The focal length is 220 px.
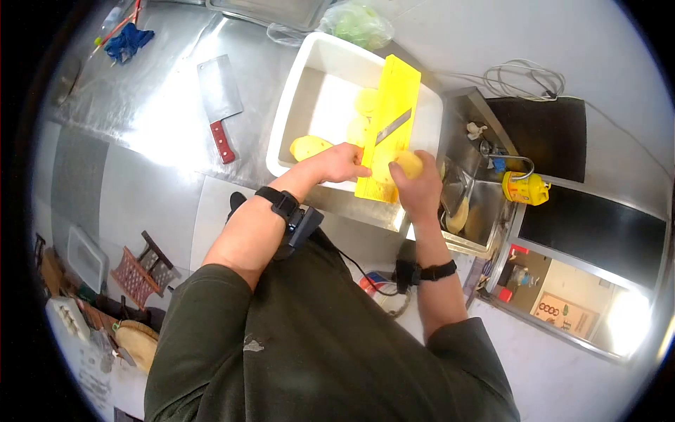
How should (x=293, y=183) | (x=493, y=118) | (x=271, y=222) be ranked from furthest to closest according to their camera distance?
(x=493, y=118) → (x=293, y=183) → (x=271, y=222)

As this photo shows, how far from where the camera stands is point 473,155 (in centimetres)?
116.4

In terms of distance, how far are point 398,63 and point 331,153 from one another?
0.938 ft

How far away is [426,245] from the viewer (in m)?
0.366

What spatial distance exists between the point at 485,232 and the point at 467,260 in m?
0.287

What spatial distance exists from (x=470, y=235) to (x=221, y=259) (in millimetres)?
1468

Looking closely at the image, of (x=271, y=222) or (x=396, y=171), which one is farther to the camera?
(x=396, y=171)

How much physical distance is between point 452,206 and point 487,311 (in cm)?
69.6

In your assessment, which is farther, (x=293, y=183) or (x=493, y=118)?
(x=493, y=118)

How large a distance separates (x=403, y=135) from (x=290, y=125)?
25.9cm

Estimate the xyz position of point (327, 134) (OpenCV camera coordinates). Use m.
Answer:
(-0.086, -0.198, 0.523)

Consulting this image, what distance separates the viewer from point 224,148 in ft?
1.243

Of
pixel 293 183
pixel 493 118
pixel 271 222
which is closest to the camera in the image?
pixel 271 222

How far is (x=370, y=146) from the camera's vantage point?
16.91 inches

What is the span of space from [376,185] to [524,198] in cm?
103.1

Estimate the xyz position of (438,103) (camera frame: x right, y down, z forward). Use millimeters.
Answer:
(219, -310, 530)

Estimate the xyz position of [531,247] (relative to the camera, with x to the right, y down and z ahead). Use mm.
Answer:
(1311, 270, 1264)

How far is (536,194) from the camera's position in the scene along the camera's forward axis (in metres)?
0.908

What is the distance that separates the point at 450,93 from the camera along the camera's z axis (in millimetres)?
657

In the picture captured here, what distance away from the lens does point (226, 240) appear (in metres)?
0.226

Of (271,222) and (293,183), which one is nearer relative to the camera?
(271,222)

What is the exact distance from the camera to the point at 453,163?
1099 millimetres

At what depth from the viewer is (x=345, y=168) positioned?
36.8 centimetres
